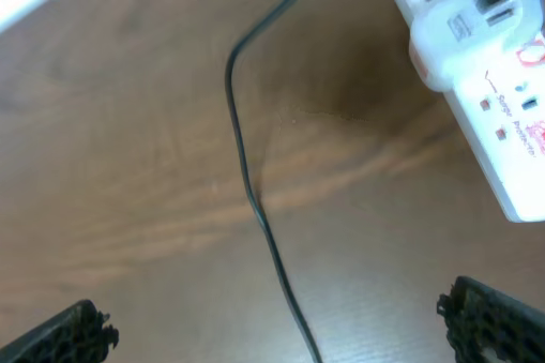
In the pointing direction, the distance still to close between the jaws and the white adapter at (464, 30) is 15.5 cm.
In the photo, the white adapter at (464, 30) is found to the right of the gripper.
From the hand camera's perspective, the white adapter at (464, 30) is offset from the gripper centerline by 7.3 cm up.
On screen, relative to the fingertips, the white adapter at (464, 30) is higher.
